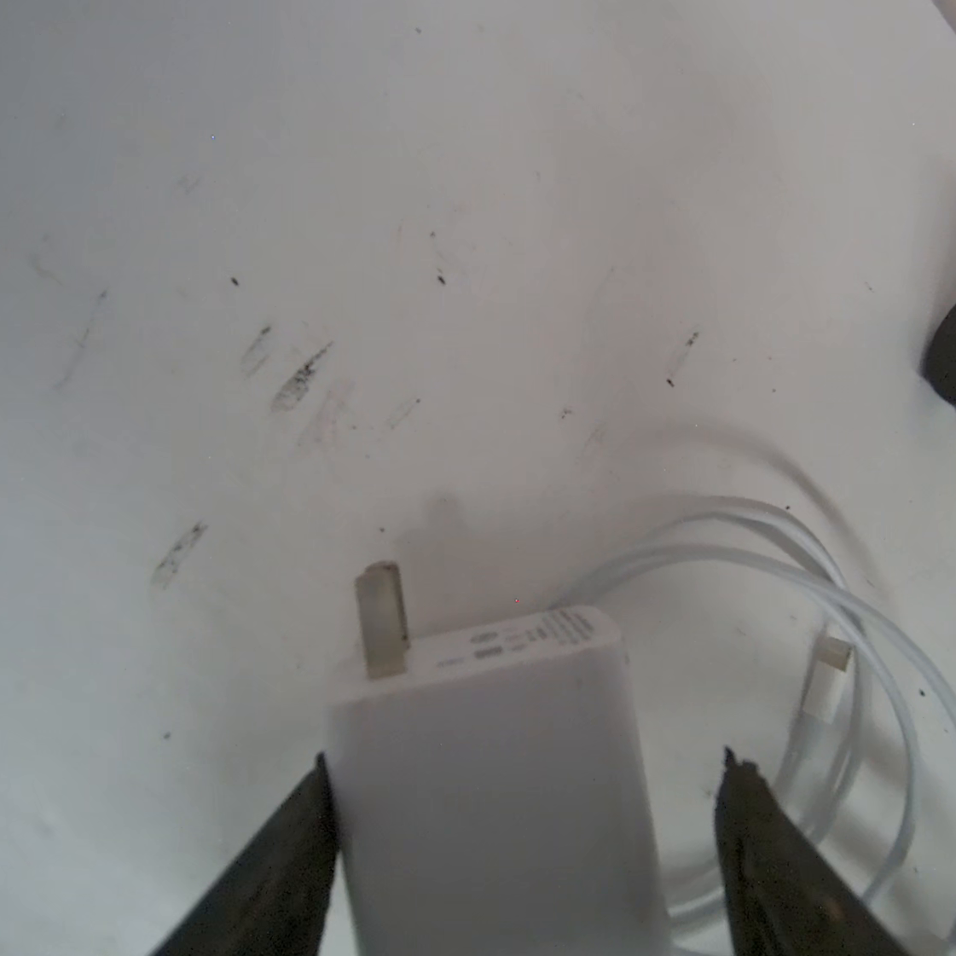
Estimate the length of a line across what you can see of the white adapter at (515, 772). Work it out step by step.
True span ≈ 4.7 cm
Opposite edges: (333, 802), (640, 753)
Span in the image = √((640 − 333)² + (802 − 753)²) = 311 px
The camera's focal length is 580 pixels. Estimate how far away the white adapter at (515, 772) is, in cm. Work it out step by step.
Depth = focal length × true span ÷ span in the image = 580 × 4.7 ÷ 311 = 8.8 cm
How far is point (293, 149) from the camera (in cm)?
11.7
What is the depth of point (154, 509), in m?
0.104
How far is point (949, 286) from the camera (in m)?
0.174
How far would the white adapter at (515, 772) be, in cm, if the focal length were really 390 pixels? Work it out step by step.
Depth = focal length × true span ÷ span in the image = 390 × 4.7 ÷ 311 = 5.9 cm
